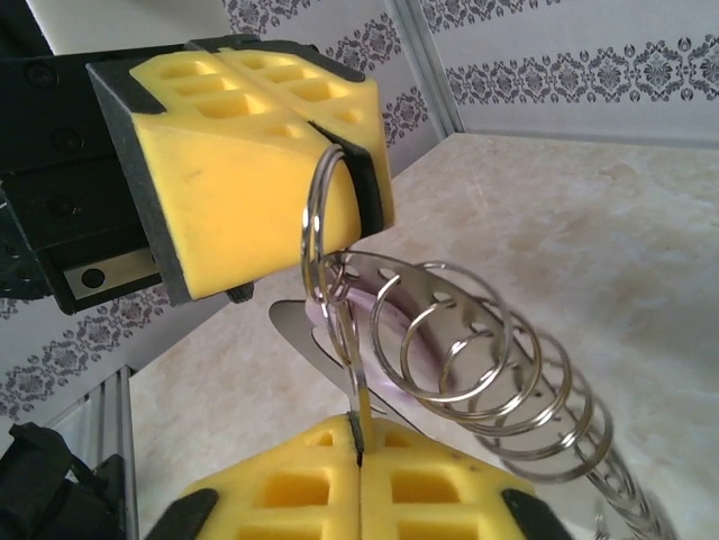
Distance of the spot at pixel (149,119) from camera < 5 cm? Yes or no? No
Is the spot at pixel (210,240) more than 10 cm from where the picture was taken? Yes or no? No
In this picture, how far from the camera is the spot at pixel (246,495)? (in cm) 6.3
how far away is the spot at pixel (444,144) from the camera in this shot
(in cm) 80.8
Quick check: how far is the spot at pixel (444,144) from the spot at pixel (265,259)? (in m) 0.787
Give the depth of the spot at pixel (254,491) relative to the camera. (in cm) 6.5
